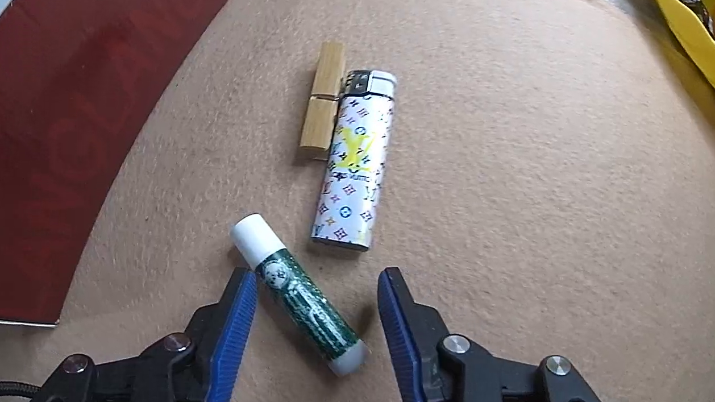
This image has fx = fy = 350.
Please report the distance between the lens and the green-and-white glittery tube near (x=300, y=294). 120 millimeters
